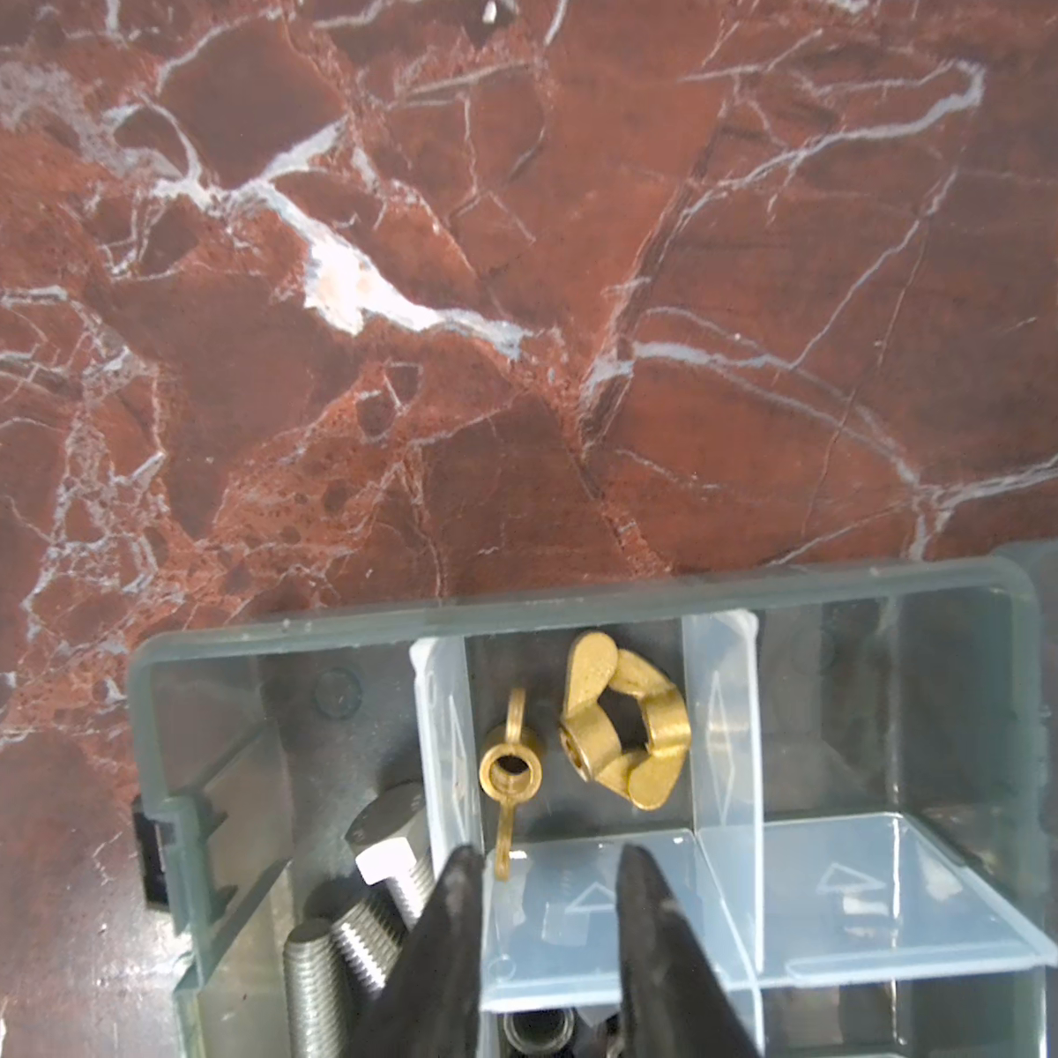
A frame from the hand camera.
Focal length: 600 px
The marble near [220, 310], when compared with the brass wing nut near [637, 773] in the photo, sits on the left.
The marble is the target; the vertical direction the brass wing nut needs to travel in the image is up.
